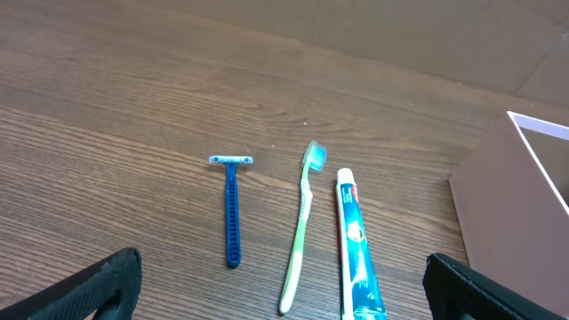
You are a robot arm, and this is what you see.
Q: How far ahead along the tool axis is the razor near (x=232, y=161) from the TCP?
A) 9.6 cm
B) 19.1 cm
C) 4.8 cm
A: B)
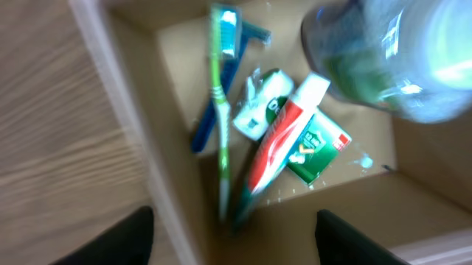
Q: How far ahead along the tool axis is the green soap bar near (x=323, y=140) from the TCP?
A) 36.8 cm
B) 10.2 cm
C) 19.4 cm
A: B)
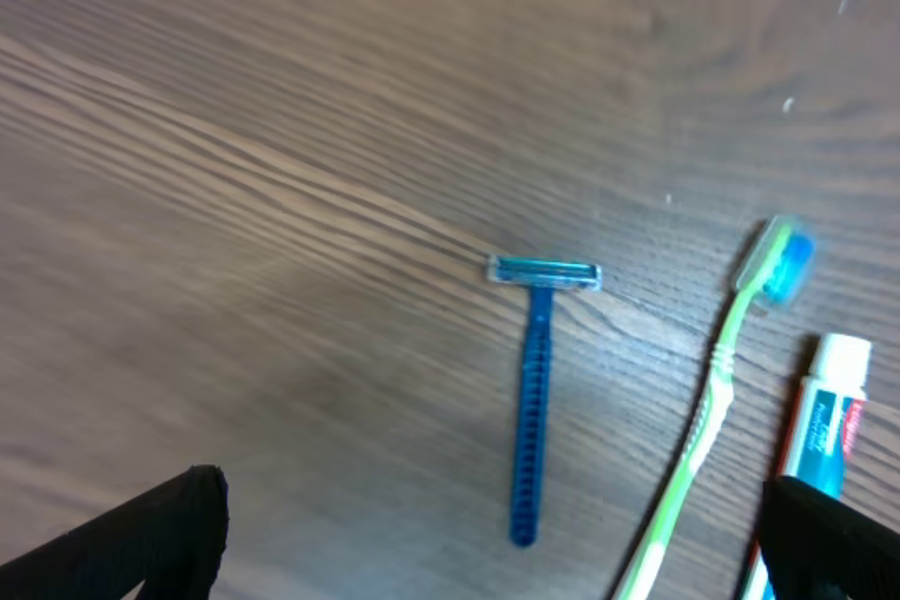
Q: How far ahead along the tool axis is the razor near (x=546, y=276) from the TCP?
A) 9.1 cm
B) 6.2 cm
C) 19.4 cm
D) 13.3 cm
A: D)
